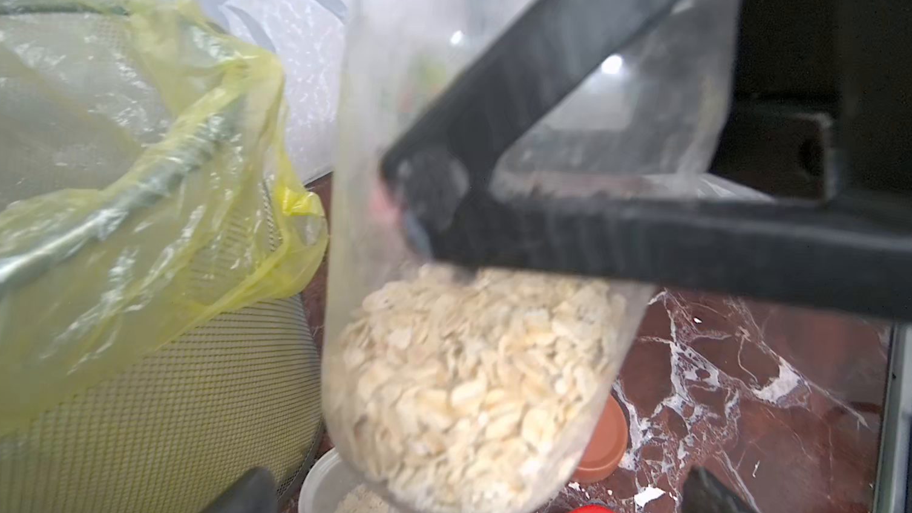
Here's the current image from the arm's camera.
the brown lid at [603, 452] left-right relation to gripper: Right.
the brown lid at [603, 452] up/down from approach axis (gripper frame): Down: 0.207 metres.
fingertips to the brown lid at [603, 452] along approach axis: 0.180 metres.
